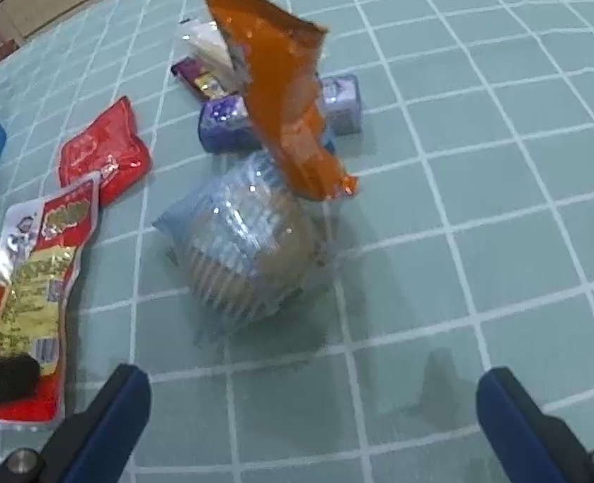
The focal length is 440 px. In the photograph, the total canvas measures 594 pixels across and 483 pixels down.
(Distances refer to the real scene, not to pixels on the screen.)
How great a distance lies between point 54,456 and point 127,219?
14.8cm

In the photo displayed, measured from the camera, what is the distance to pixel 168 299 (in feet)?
0.564

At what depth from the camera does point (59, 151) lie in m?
0.255

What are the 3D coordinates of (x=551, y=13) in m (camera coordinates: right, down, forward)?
(0.149, -0.137, 0.200)

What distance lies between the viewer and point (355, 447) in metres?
0.126

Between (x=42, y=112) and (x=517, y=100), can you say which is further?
(x=42, y=112)

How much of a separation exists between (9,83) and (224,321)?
39.9 cm

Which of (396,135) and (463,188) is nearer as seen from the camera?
(463,188)

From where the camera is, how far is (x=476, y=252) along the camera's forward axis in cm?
14.6

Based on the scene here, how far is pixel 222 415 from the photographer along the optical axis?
0.467 feet

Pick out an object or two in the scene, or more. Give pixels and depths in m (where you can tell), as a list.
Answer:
- purple pack (226, 120): 0.194 m
- orange bag (286, 95): 0.117 m
- clear-wrapped round cake (250, 251)

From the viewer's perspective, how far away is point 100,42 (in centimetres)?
32.6

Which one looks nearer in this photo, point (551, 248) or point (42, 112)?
point (551, 248)

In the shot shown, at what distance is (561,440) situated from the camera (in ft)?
0.218

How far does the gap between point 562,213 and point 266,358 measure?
12.3 centimetres

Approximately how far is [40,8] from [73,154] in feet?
5.006

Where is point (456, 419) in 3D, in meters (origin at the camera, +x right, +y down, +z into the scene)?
(0.049, 0.055, 0.121)

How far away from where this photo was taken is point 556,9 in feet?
0.658
